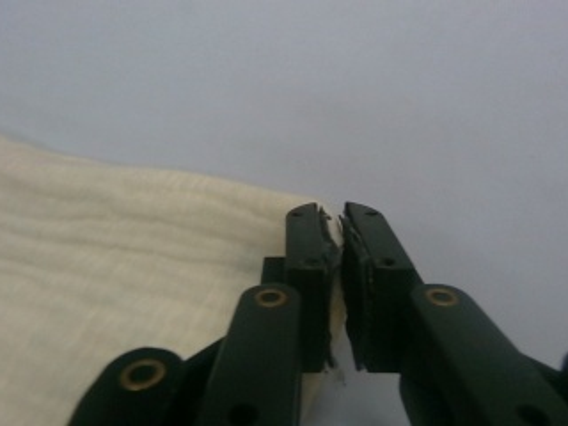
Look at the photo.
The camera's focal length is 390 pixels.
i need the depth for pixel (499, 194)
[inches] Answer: 5.4 inches
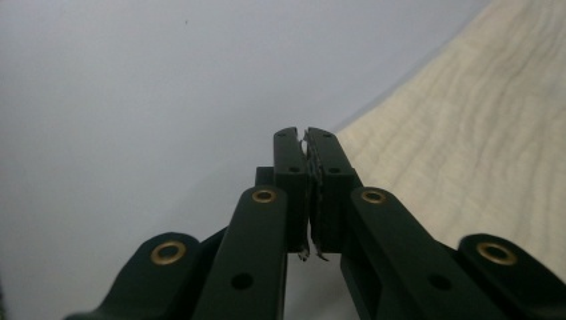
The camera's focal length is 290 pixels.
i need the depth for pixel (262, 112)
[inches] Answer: 6.6 inches
